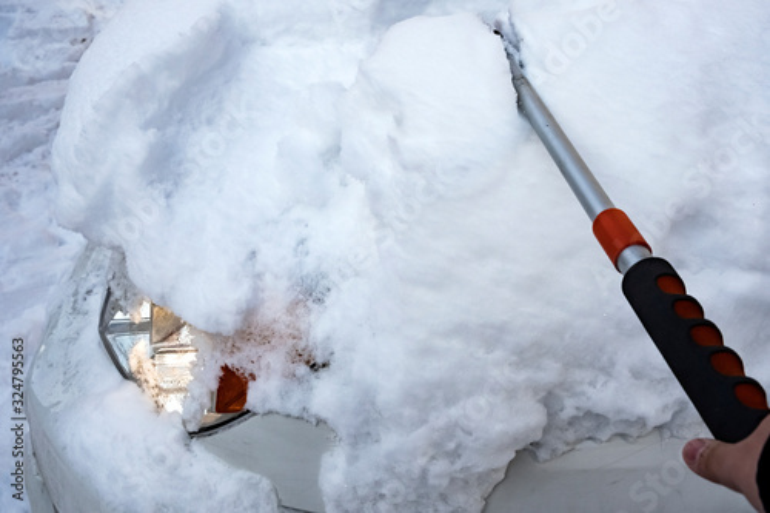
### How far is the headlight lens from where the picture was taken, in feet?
6.1 ft

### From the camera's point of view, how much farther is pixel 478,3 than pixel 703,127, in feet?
1.3 ft

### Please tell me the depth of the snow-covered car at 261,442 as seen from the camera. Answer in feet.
5.6 ft

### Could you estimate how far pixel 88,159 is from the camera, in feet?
6.1 ft

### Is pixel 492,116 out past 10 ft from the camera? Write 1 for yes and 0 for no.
0

